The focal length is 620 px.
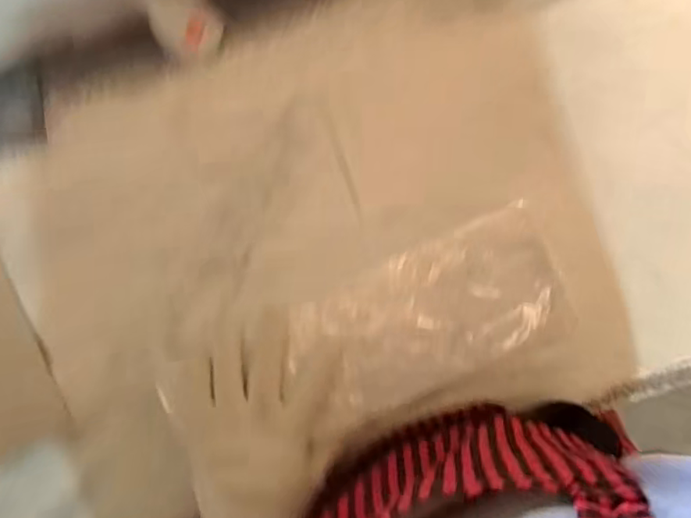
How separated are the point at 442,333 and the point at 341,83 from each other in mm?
226

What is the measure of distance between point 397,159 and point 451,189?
5.2cm

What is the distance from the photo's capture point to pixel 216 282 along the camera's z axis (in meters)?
0.540

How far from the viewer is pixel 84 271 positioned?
55.4 centimetres

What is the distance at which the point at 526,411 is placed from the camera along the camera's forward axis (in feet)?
1.682

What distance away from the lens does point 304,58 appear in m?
0.535

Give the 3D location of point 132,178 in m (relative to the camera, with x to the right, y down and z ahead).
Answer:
(-0.186, -0.071, 0.545)

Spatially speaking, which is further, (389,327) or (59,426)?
(59,426)

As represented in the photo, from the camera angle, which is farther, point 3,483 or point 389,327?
point 3,483

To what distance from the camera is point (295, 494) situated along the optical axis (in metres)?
0.456

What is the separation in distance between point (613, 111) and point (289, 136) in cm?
26.3

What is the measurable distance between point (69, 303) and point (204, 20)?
276mm

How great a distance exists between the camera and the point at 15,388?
511mm

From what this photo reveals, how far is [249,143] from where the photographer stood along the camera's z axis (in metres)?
0.537

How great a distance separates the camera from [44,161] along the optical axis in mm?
570

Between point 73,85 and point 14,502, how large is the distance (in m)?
0.390

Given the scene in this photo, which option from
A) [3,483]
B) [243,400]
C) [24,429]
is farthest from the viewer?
[3,483]

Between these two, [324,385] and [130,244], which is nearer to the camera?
[324,385]

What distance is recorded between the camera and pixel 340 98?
526 millimetres

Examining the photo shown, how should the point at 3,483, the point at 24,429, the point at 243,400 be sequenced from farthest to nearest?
the point at 3,483
the point at 24,429
the point at 243,400

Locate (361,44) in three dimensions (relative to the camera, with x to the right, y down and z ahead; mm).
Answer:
(13, -181, 528)

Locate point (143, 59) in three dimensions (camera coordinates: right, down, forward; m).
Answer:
(-0.181, -0.178, 0.558)

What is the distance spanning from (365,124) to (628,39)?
0.214 metres
